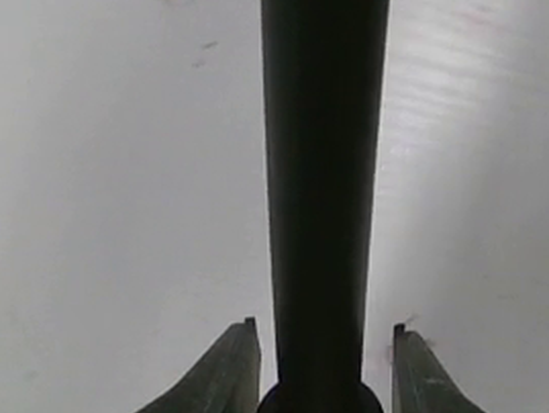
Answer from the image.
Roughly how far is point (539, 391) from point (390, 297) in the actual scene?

~57 mm

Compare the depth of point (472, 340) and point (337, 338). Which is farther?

Point (472, 340)

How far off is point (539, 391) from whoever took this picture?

~248 mm

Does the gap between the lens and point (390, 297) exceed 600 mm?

No

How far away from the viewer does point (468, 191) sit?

~264 mm

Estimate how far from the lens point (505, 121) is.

~266 mm

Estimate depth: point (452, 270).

~261 mm

